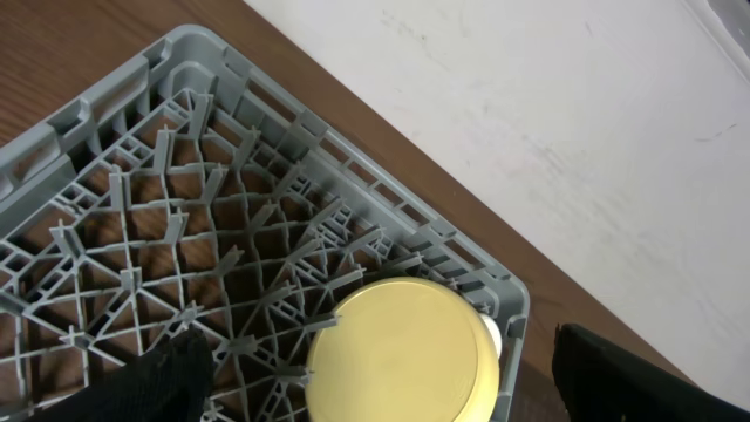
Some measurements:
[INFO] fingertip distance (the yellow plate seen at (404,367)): 26.1cm
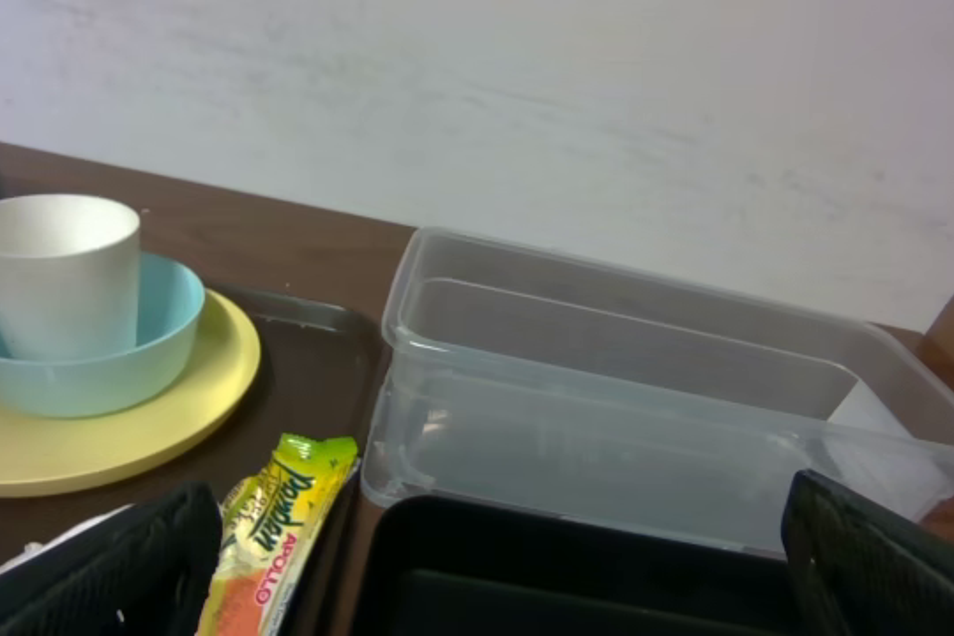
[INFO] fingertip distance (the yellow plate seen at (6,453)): 28.7cm
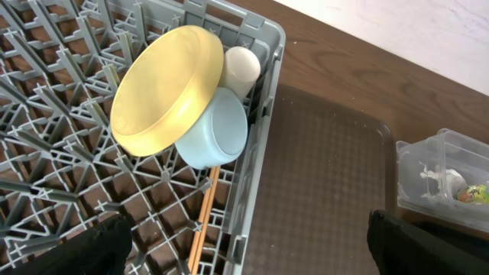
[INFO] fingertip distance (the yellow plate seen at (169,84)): 21.8cm
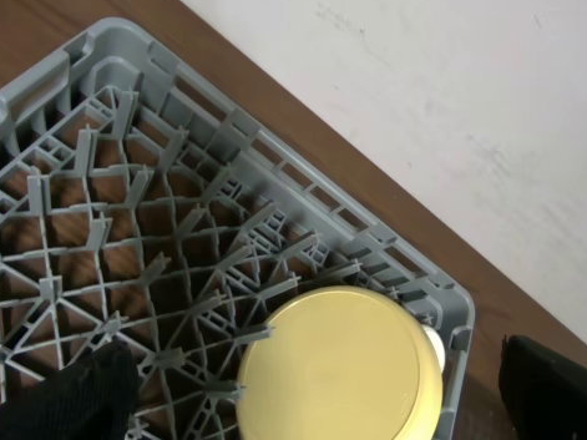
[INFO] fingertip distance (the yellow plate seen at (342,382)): 26.0cm
